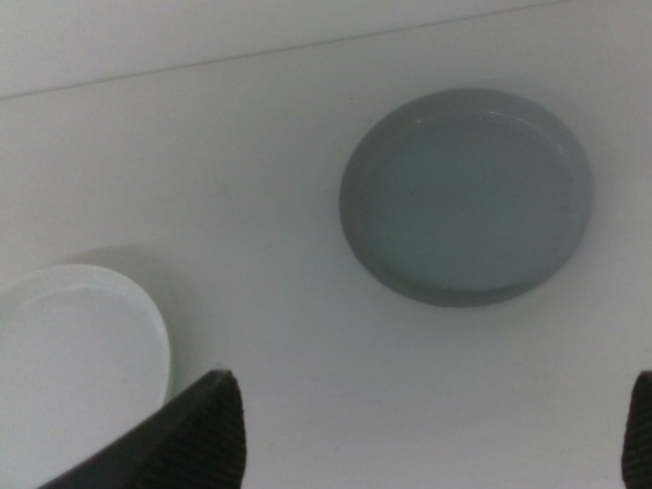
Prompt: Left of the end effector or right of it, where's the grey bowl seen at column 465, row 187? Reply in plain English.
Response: It's right for the grey bowl.

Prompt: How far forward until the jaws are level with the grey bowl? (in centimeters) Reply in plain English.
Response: 37.9 cm more.

